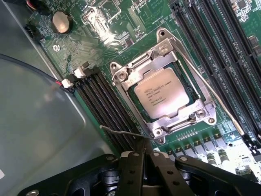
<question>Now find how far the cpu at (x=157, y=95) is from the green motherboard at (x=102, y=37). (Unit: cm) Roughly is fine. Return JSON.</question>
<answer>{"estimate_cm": 8}</answer>
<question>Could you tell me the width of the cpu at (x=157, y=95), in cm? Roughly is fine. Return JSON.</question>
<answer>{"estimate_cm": 4}</answer>
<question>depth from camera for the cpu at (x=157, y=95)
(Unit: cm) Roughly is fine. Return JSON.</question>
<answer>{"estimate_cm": 15}</answer>
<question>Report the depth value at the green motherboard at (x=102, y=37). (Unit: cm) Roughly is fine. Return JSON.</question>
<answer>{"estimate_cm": 16}</answer>
